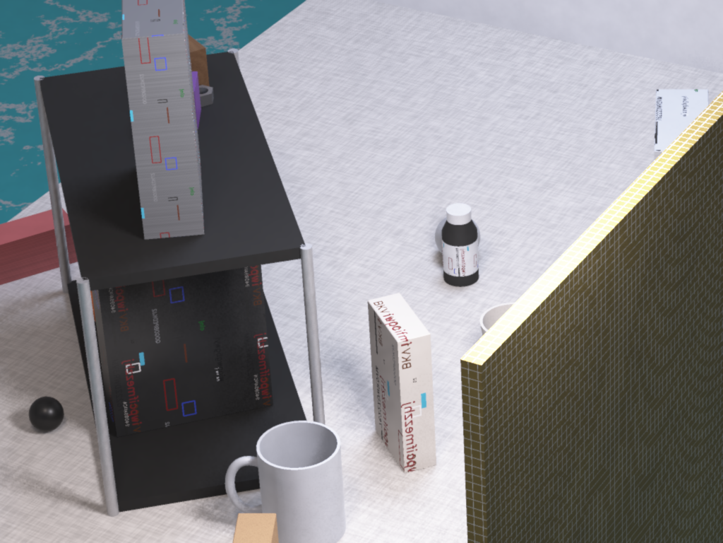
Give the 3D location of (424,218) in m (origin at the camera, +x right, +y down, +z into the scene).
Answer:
(0.081, -0.067, 3.175)

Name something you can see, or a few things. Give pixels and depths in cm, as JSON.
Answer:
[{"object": "bottle", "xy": [459, 247], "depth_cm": 300.0}, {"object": "box", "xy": [402, 382], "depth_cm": 264.6}]

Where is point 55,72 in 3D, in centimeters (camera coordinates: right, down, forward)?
(-66.9, -43.5, 542.5)

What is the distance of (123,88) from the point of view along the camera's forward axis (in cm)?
288.4

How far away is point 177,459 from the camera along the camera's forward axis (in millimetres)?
2730

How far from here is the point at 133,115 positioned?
2.507 metres

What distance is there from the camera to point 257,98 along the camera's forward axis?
11.435ft

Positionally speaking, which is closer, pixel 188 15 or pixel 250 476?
pixel 250 476

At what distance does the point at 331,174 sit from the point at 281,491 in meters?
0.809

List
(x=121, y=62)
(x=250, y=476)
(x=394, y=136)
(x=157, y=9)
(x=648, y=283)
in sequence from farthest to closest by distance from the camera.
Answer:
(x=121, y=62)
(x=394, y=136)
(x=250, y=476)
(x=157, y=9)
(x=648, y=283)

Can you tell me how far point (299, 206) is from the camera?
3.220 m

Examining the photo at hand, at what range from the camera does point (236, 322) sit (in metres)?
2.740

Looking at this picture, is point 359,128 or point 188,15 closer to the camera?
point 359,128

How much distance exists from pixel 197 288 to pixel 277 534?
32.5cm

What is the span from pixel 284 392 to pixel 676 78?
0.923 m

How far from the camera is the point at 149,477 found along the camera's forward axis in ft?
8.869

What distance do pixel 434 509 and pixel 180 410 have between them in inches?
12.73

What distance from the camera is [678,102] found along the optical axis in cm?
297.4
